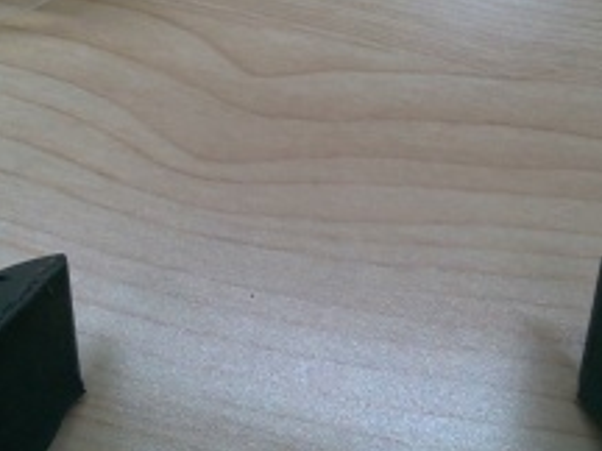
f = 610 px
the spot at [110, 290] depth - 10.8 centimetres.
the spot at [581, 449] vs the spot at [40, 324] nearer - The spot at [40, 324].
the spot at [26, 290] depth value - 7.5 centimetres.
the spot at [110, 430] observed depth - 9.5 centimetres.
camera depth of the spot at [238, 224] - 11.6 centimetres.
